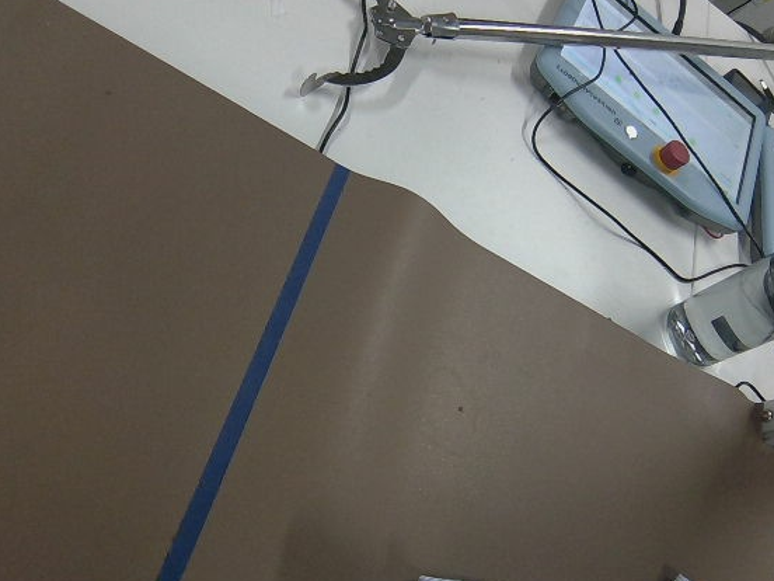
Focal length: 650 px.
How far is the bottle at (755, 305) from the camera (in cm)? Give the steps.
Real size ≈ 6.5 cm
Edges: (738, 271), (772, 337)
Size in pixels = √((772 - 738)² + (337 - 271)²) = 74 px
Distance = focal length × real size / size in pixels = 650 × 6.5 / 74 = 57.1 cm
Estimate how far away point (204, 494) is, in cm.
30.6
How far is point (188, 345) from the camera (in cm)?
32.7
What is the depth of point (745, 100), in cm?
80.1
